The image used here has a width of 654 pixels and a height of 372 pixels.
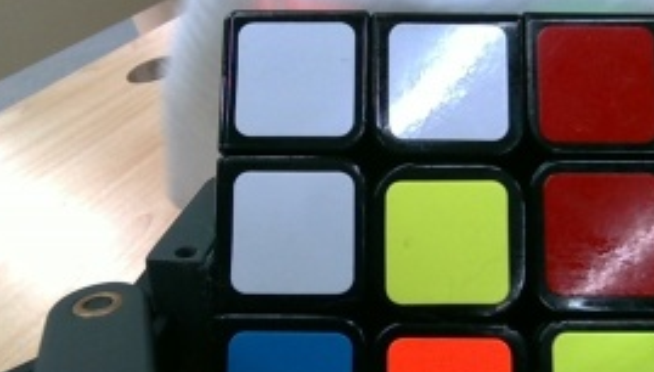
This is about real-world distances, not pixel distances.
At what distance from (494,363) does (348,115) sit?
0.125 feet

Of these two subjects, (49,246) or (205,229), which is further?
(49,246)

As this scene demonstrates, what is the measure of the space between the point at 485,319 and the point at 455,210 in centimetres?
1.5

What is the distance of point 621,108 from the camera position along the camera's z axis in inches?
2.70

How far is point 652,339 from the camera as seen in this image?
0.213 ft

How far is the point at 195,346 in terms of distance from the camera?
0.251 ft

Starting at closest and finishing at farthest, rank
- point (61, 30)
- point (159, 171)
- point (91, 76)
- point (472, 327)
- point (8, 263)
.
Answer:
point (472, 327) < point (8, 263) < point (159, 171) < point (91, 76) < point (61, 30)

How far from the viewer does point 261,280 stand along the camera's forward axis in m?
0.072

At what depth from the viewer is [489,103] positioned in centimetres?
7.1

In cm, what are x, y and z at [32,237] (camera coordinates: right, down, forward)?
(-16.6, 2.9, 30.9)

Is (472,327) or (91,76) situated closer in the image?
(472,327)

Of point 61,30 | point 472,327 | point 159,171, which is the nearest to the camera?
point 472,327

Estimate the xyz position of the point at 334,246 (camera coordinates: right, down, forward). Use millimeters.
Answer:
(1, 8, 71)

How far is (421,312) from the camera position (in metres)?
0.069

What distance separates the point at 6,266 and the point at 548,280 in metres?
0.303

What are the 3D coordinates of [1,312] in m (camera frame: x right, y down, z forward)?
(-0.157, 0.062, 0.265)

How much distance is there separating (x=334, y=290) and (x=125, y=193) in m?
0.282

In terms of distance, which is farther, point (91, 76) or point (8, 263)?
point (91, 76)

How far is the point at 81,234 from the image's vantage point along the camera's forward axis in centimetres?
30.2

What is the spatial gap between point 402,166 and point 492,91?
16 millimetres

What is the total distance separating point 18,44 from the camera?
148.5 centimetres

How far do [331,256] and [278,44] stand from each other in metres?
0.030

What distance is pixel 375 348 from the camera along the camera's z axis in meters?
0.069
